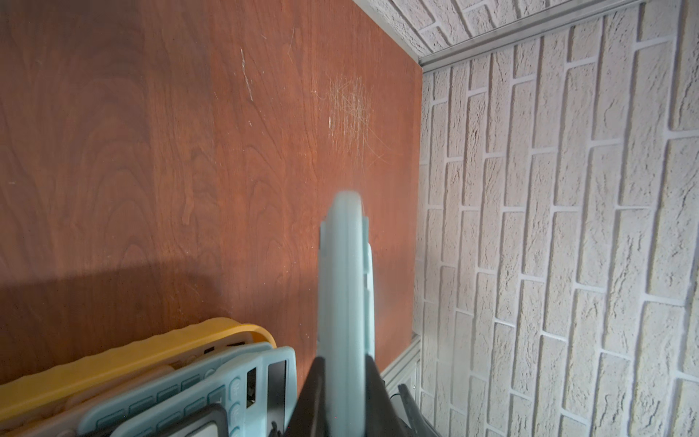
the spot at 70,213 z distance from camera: 19 cm
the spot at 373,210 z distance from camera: 52 cm
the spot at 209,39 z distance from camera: 26 cm
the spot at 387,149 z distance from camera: 54 cm
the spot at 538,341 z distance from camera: 55 cm
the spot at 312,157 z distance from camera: 38 cm
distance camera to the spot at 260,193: 32 cm
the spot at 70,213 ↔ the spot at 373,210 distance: 43 cm
